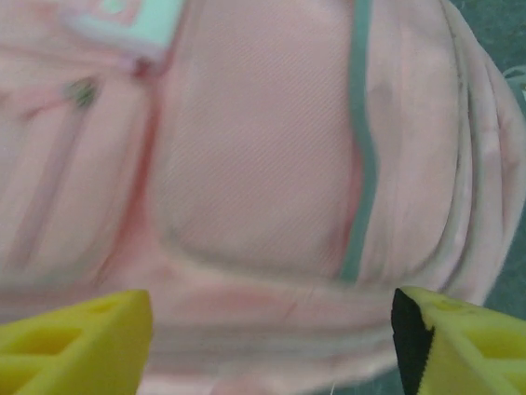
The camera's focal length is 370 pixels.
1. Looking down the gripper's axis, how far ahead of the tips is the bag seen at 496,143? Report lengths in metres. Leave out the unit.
0.14
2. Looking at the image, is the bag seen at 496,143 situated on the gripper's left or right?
right
